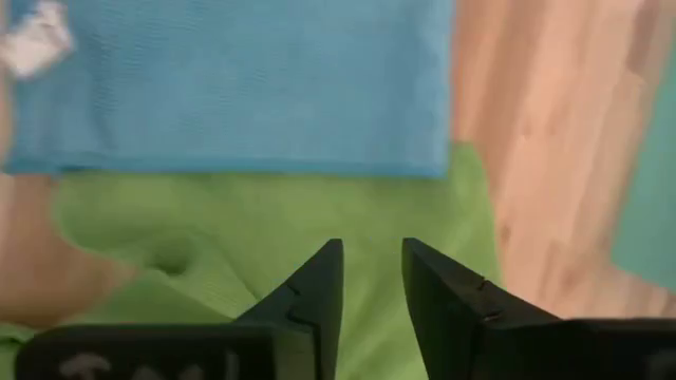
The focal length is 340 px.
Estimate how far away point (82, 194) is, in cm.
14.5
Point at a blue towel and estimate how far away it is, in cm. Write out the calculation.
Pixel: (203, 84)
Edge pixels: (13, 84), (447, 88)
Apparent size = √((447 − 13)² + (88 − 84)²) = 434 px
Physical size ≈ 20.8 cm
Depth = focal length × physical size ÷ apparent size = 340 × 20.8 ÷ 434 = 16.3 cm
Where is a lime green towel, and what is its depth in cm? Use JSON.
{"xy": [219, 231], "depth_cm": 16.7}
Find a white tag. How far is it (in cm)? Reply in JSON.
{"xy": [38, 43], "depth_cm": 13.4}
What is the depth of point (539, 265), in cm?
26.5
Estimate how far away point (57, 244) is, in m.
0.146
